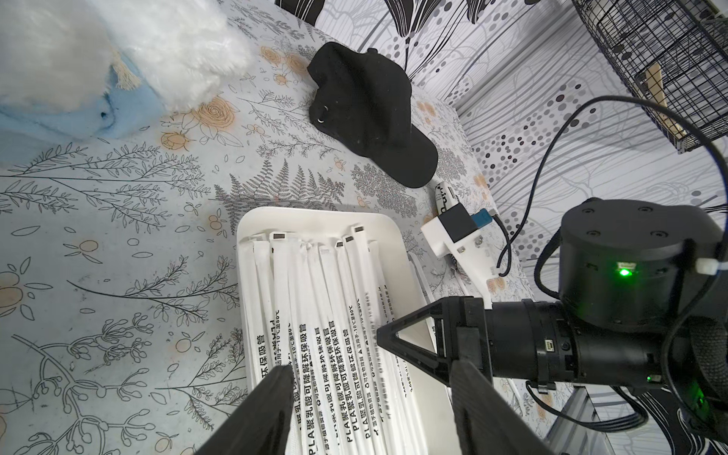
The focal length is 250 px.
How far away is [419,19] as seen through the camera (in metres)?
0.506

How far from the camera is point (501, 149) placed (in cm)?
69.1

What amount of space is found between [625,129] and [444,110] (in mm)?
370

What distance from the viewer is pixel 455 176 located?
0.569 metres

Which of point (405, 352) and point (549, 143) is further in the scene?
point (549, 143)

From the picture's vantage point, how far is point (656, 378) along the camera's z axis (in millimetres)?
165

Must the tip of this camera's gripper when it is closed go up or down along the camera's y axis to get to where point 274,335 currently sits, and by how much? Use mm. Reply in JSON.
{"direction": "down", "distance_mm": 33}

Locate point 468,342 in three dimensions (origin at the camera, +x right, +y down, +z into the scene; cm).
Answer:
(7.3, 7.8, 18.8)

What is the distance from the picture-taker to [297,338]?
0.225 metres

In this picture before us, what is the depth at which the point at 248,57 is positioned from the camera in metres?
0.198

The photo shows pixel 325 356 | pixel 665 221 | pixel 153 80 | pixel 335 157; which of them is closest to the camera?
pixel 665 221

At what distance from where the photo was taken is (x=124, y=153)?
208 mm

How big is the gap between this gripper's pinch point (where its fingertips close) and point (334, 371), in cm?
15.9

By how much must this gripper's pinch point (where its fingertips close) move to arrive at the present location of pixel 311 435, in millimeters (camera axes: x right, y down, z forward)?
(-44, 100, 104)

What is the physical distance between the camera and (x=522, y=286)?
57.0 centimetres

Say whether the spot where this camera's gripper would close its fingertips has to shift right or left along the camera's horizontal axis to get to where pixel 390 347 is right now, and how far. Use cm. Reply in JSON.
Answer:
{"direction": "right", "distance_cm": 2.1}

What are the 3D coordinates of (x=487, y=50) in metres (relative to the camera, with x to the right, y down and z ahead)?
(0.286, -0.403, 0.618)

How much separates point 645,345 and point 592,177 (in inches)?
20.80

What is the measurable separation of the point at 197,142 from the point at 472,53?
25.10 inches

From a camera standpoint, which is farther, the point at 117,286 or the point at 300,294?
the point at 300,294

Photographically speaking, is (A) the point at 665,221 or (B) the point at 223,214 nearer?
(A) the point at 665,221

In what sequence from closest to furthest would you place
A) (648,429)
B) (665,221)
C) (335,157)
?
(665,221)
(335,157)
(648,429)

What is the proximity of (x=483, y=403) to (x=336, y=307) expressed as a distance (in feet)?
0.662

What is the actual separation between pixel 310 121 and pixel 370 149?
0.302ft

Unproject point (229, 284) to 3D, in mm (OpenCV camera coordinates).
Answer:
(-118, 44, 219)

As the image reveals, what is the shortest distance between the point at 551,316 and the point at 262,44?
0.439 metres

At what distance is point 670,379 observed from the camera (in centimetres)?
15.9
